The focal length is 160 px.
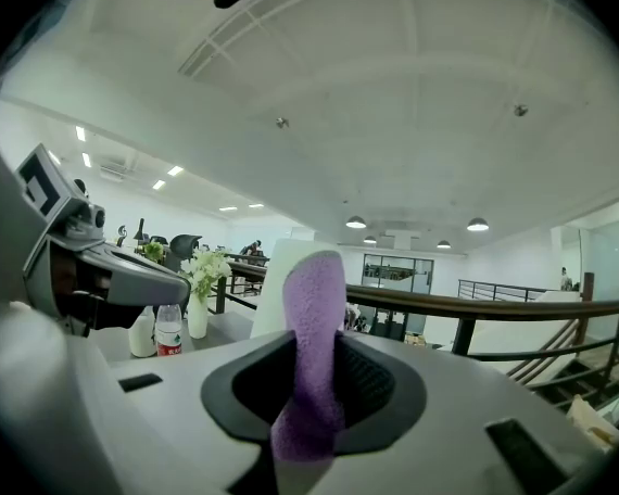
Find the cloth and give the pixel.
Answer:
(311,351)

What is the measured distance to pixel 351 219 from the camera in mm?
3867

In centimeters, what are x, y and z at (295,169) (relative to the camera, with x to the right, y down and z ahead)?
(-33.4, -185.3, 369.0)

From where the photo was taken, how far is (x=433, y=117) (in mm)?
1775

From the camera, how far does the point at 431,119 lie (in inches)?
71.93

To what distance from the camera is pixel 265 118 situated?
2.477 meters

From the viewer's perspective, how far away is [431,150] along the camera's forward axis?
2.431 m

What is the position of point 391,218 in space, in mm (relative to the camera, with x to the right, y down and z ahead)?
(3114, -1110, 5756)

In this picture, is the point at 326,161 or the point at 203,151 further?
the point at 326,161

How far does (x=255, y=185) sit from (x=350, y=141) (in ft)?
6.716

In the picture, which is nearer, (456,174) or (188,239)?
(188,239)

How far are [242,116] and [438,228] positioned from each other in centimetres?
705.9

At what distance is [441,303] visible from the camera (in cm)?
48.0

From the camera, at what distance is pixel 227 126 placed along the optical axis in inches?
85.49

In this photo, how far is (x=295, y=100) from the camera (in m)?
2.076

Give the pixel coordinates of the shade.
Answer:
(276,282)

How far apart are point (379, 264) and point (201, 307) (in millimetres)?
7515

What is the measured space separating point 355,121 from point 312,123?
0.764 meters
